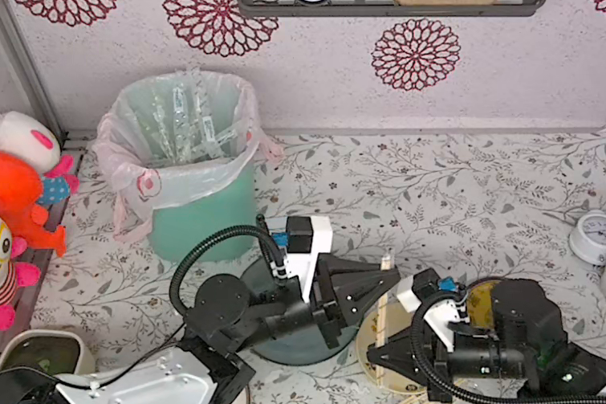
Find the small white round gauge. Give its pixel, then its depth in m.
(595, 234), 1.031 m
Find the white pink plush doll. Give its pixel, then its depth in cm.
(58, 173), 104.7 cm
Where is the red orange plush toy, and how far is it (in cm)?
(26, 216), 98.2 cm
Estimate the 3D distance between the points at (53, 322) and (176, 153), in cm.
34.7
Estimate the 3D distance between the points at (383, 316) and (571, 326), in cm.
42.9
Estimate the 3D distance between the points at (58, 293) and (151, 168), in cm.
34.2
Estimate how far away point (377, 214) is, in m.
1.114
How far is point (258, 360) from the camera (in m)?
0.921
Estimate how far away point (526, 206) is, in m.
1.129
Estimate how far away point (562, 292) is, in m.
1.005
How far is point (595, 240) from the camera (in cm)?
101.9
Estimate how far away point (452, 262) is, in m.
1.044
